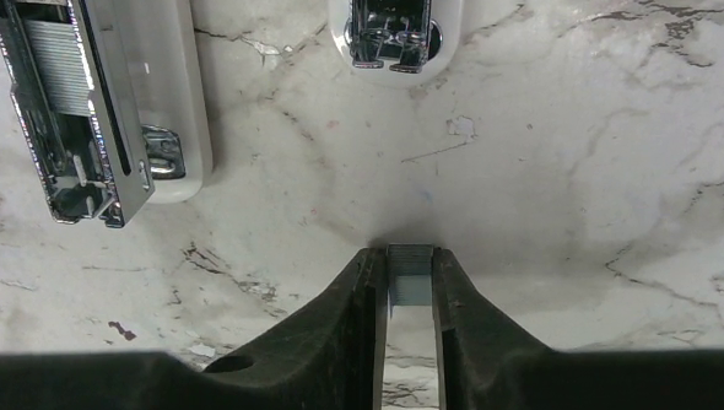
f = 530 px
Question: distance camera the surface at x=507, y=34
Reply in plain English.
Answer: Along the camera's viewing axis, the surface at x=507, y=34 is 112 mm out.

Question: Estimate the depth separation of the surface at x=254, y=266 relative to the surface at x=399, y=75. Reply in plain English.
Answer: Measured from the camera, the surface at x=254, y=266 sits behind the surface at x=399, y=75 by 42 mm.

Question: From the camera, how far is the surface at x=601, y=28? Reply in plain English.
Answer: Looking through the camera, the surface at x=601, y=28 is about 108 mm away.

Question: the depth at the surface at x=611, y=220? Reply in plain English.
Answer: The surface at x=611, y=220 has a depth from the camera of 134 mm.

